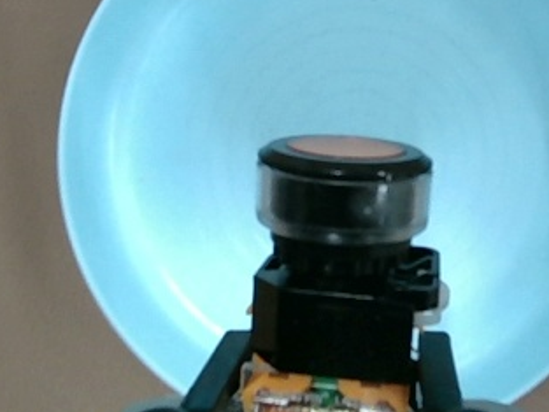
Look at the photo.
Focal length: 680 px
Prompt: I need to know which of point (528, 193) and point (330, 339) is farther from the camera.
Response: Point (528, 193)

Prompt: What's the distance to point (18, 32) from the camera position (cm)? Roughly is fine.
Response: Roughly 23 cm

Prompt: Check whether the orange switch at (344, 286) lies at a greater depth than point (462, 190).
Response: No

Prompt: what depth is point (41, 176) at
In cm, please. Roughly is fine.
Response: Roughly 24 cm

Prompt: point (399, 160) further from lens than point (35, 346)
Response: No

